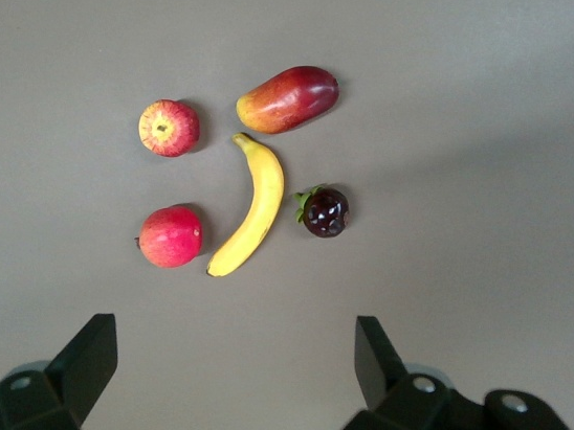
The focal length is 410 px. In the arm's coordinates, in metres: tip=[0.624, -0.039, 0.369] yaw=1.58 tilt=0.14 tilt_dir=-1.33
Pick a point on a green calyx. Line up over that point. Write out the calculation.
Green calyx: at (301, 197)
Spot straight below the gripper: (292, 196)
Offset right in the picture ≈ 0.011 m
Offset up in the picture ≈ 0.000 m
Picture right, in the arm's axes = (cos(yaw), sin(yaw)) = (cos(1.58), sin(1.58)) = (-0.009, 1.000)
Picture up, in the arm's axes = (-sin(yaw), cos(yaw)) = (-1.000, -0.009)
Move = offset right × picture right + offset up × picture up = 0.011 × (-0.009, 1.000) + 0.000 × (-1.000, -0.009) = (0.000, 0.011) m
New position = tip + move = (0.624, -0.039) + (0.000, 0.011) = (0.624, -0.028) m
Length of the move = √(0.000² + 0.011²) = 0.011 m
Lined up before moving (within 0.02 m)? 0.011 < 0.02, so yes
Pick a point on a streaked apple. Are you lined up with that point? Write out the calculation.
Streaked apple: at (168, 123)
Spot straight below the gripper: (292, 196)
Offset right in the picture ≈ -0.141 m
Offset up in the picture ≈ 0.095 m
Picture right, in the arm's axes = (cos(yaw), sin(yaw)) = (cos(1.58), sin(1.58)) = (-0.009, 1.000)
Picture up, in the arm's axes = (-sin(yaw), cos(yaw)) = (-1.000, -0.009)
Move = offset right × picture right + offset up × picture up = -0.141 × (-0.009, 1.000) + 0.095 × (-1.000, -0.009) = (-0.094, -0.142) m
New position = tip + move = (0.624, -0.039) + (-0.094, -0.142) = (0.530, -0.181) m
Length of the move = √((-0.094)² + (-0.142)²) = 0.170 m
Lined up (within 0.02 m)? 0.170 ≥ 0.02, so no
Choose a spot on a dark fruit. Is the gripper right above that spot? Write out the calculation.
Dark fruit: at (324, 205)
Spot straight below the gripper: (292, 196)
Offset right in the picture ≈ 0.040 m
Offset up in the picture ≈ -0.004 m
Picture right, in the arm's axes = (cos(yaw), sin(yaw)) = (cos(1.58), sin(1.58)) = (-0.009, 1.000)
Picture up, in the arm's axes = (-sin(yaw), cos(yaw)) = (-1.000, -0.009)
Move = offset right × picture right + offset up × picture up = 0.040 × (-0.009, 1.000) + (-0.004) × (-1.000, -0.009) = (0.004, 0.040) m
New position = tip + move = (0.624, -0.039) + (0.004, 0.040) = (0.628, 0.001) m
Length of the move = √(0.004² + 0.040²) = 0.040 m
Lined up (within 0.02 m)? 0.040 ≥ 0.02, so no
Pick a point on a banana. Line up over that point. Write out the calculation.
Banana: at (265, 168)
Spot straight below the gripper: (292, 196)
Offset right in the picture ≈ -0.031 m
Offset up in the picture ≈ 0.038 m
Picture right, in the arm's axes = (cos(yaw), sin(yaw)) = (cos(1.58), sin(1.58)) = (-0.009, 1.000)
Picture up, in the arm's axes = (-sin(yaw), cos(yaw)) = (-1.000, -0.009)
Move = offset right × picture right + offset up × picture up = -0.031 × (-0.009, 1.000) + 0.038 × (-1.000, -0.009) = (-0.038, -0.031) m
New position = tip + move = (0.624, -0.039) + (-0.038, -0.031) = (0.586, -0.070) m
Length of the move = √((-0.038)² + (-0.031)²) = 0.049 m
Lined up before moving (within 0.02 m)? 0.049 ≥ 0.02, so no
